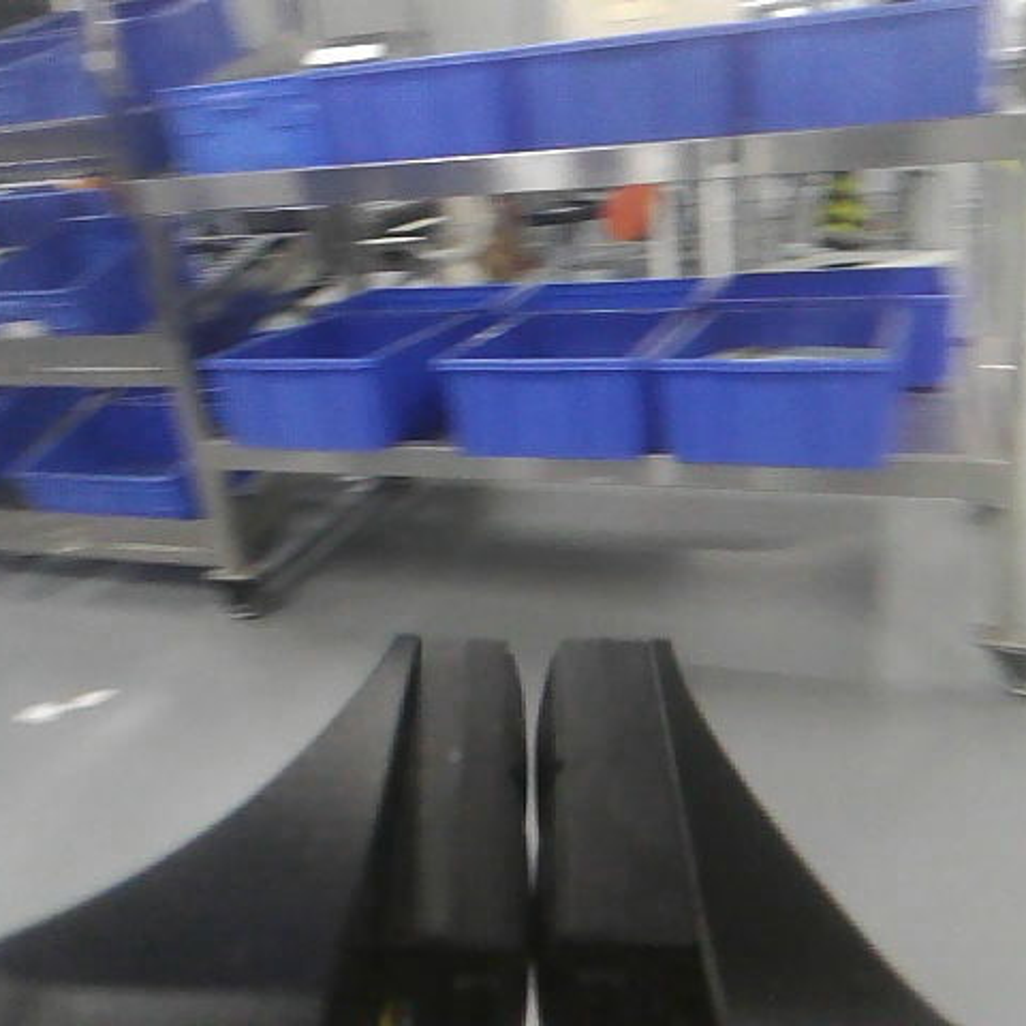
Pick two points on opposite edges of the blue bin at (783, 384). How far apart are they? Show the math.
Actual span ~ 34.4 cm
Opposite edges: (657, 384), (894, 384)
Apparent span = 894 - 657 = 237 px
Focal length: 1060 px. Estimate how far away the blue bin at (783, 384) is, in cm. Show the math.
Distance from the camera = focal length * actual span / apparent span = 1060 * 34.4 / 237 = 153.9 cm
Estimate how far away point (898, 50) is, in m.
1.447
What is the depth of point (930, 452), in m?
1.609
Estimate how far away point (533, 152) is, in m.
1.627
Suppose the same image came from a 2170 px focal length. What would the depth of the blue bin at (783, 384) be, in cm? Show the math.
Distance from the camera = focal length * actual span / apparent span = 2170 * 34.4 / 237 = 315.0 cm
